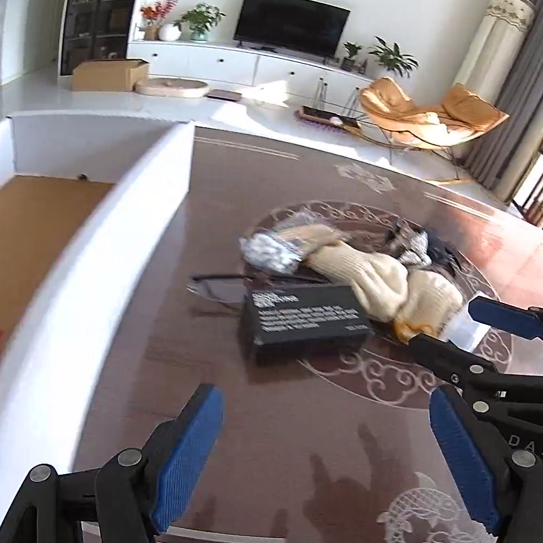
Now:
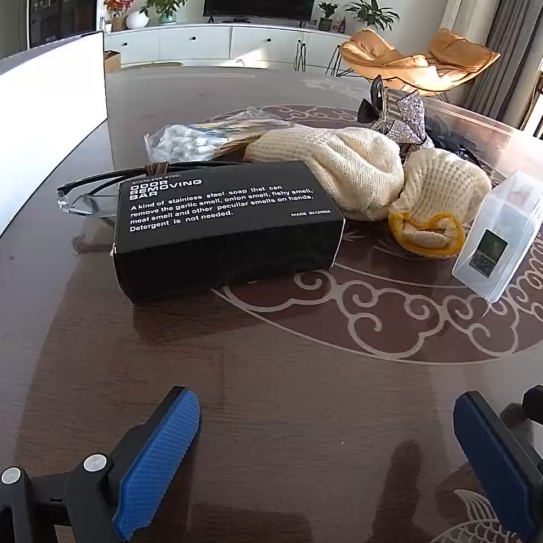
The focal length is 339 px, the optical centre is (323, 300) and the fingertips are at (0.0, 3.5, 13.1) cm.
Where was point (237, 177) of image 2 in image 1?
[314, 294]
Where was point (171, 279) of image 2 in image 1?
[279, 355]
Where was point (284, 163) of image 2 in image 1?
[339, 285]
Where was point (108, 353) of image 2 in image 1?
[239, 391]
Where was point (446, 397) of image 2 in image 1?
[415, 427]
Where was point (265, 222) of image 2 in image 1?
[334, 332]
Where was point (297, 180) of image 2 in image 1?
[348, 302]
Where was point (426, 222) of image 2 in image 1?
[416, 325]
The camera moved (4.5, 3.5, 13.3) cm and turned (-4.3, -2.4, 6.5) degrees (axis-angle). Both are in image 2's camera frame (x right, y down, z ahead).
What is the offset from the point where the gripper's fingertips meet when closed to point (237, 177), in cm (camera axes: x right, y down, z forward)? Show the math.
Match in image 1: (314, 294)
Lens distortion: too large to triangulate
Depth ≈ 15.1 cm
Right of the camera ≈ -4.1 cm
Down from the camera ≈ -5.9 cm
Offset = (right, down, depth) - fingertips = (-4.1, -5.9, 15.1) - (0.0, 3.5, 13.1) = (-4.1, -9.4, 2.0) cm
Between the fingers? no
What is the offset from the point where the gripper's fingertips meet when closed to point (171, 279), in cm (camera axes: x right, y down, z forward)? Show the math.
Match in image 1: (279, 355)
Lens distortion: too large to triangulate
Depth ≈ 13.1 cm
Right of the camera ≈ -6.3 cm
Down from the camera ≈ -0.9 cm
Offset = (right, down, depth) - fingertips = (-6.3, -0.9, 13.1) - (0.0, 3.5, 13.1) = (-6.3, -4.4, 0.0) cm
Between the fingers? no
